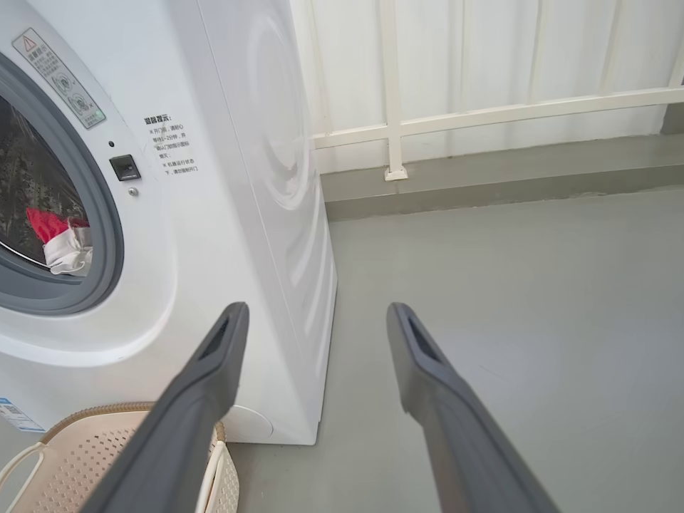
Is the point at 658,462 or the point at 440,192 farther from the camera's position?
the point at 440,192

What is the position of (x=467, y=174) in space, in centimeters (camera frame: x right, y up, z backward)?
(41.6, 27.5, -124.1)

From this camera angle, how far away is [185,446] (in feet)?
0.198

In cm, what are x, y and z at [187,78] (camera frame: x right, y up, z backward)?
(-11.6, 13.3, -25.8)

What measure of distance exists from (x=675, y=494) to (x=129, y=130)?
772 millimetres

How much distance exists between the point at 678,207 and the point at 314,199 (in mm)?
1040

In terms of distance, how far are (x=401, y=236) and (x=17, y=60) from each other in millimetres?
963

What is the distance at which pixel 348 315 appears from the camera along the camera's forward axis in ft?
2.715

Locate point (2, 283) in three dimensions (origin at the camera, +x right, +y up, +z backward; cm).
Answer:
(-47.4, -3.5, -42.9)

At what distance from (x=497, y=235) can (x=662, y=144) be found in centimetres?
69.1

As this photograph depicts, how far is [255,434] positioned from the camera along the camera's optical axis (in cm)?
52.3

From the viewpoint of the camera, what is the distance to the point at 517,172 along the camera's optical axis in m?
1.194

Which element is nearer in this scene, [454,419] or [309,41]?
[454,419]

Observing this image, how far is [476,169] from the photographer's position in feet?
4.172

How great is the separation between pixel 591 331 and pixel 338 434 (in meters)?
0.528

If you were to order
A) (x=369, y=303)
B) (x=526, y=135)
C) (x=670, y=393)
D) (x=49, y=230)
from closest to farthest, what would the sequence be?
(x=49, y=230) → (x=670, y=393) → (x=369, y=303) → (x=526, y=135)

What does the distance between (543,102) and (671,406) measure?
970 mm

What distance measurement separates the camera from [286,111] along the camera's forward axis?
0.520 meters

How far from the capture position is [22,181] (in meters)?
0.637

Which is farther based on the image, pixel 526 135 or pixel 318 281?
pixel 526 135

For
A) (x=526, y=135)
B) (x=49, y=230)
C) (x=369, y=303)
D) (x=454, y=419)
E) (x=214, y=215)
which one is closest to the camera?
(x=454, y=419)

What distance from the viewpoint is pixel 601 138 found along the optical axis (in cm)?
133.0

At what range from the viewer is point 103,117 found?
290 millimetres
